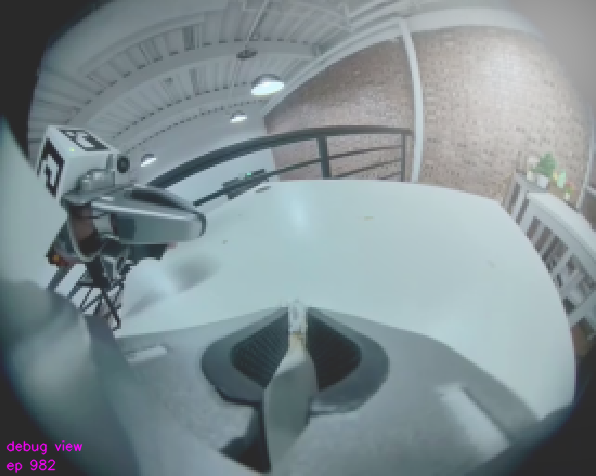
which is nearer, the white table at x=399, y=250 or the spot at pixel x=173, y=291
white table at x=399, y=250
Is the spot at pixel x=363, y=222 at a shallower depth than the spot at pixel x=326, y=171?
yep
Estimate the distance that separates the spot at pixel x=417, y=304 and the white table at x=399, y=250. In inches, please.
2.2
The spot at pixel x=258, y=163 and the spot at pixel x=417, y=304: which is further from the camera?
spot at pixel x=258, y=163
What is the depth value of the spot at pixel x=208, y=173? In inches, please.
181.4
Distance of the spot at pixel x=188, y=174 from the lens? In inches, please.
24.3
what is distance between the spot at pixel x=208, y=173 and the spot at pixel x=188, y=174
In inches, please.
213.2
